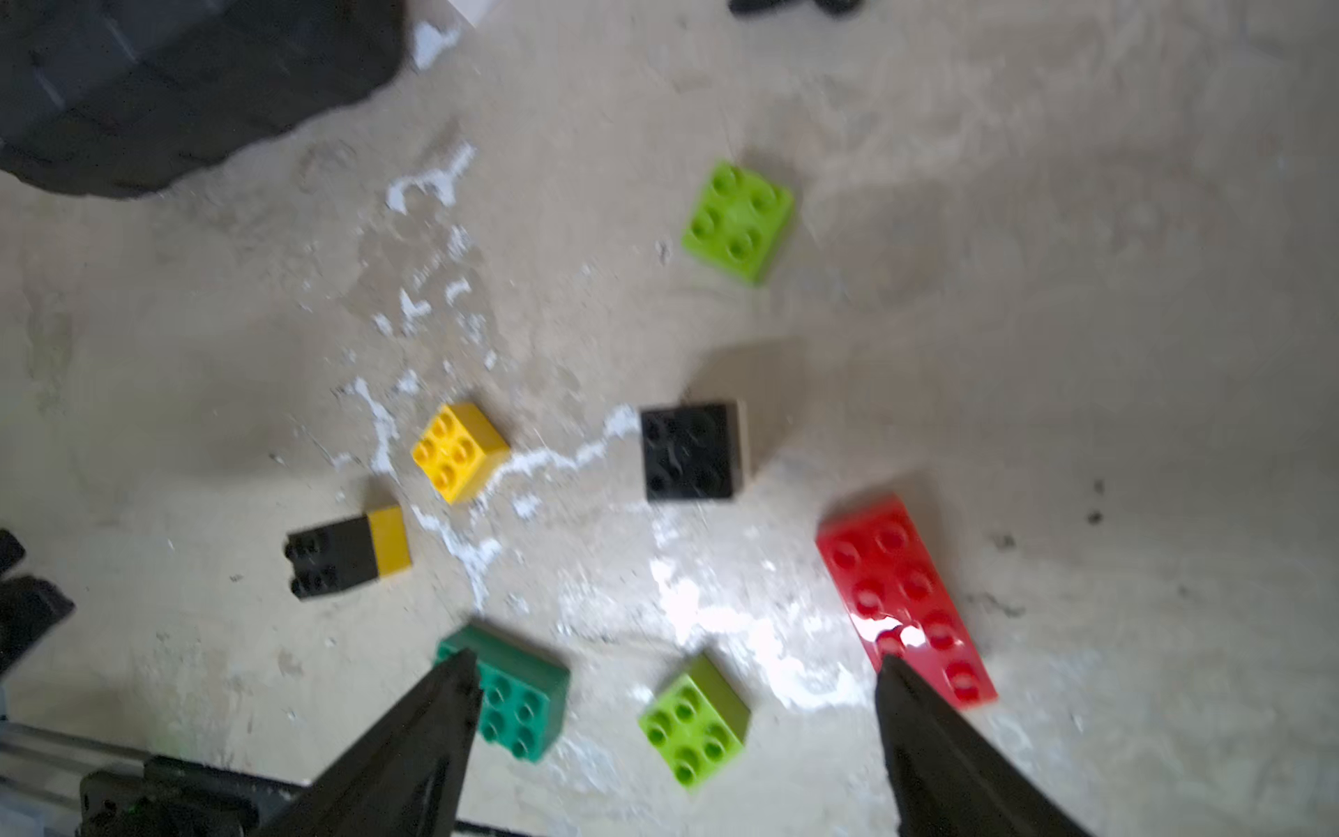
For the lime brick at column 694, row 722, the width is 0.037 meters.
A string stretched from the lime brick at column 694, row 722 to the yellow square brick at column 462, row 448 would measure 0.145 meters.
